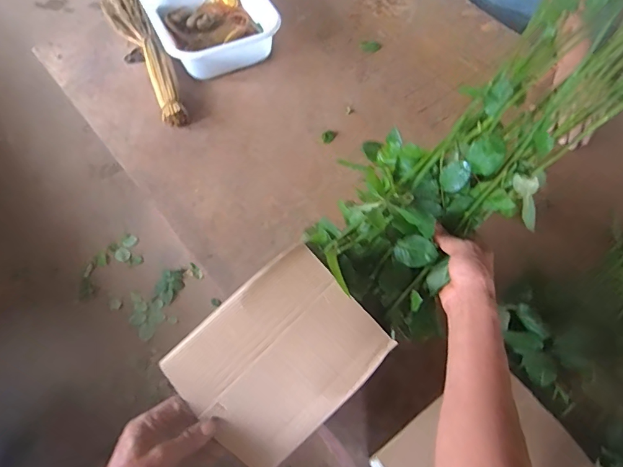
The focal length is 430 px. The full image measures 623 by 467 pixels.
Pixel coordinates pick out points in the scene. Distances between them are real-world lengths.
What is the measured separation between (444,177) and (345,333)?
224 mm

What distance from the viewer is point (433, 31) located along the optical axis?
0.980 m

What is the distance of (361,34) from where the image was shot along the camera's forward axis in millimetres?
986

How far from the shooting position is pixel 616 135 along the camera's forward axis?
2.694ft

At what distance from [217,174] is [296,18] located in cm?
46.1

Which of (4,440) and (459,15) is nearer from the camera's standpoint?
(459,15)

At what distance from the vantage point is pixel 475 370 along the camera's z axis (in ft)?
1.332

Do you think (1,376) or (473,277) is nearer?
(473,277)

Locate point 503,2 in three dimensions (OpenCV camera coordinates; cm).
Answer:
(50.9, -61.5, 109.2)

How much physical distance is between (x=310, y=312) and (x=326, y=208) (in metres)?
0.328

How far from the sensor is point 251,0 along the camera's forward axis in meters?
1.010

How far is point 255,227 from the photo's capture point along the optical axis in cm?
78.3

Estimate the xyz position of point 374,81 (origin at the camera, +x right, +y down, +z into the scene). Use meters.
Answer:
(0.137, -0.331, 0.920)

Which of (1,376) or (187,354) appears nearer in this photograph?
(187,354)

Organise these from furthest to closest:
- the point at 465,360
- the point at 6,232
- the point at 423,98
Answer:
the point at 6,232
the point at 423,98
the point at 465,360

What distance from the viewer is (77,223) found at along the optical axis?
1.621m

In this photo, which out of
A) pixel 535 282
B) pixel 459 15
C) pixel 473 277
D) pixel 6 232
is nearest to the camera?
pixel 473 277

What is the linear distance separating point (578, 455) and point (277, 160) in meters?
0.659

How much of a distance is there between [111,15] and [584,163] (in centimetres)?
105.3

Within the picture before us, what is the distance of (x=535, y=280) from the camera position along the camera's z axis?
2.011 ft

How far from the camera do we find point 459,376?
16.32 inches

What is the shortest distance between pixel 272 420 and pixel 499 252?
18.30 inches

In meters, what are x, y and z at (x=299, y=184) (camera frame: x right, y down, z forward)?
(-0.020, -0.092, 0.815)
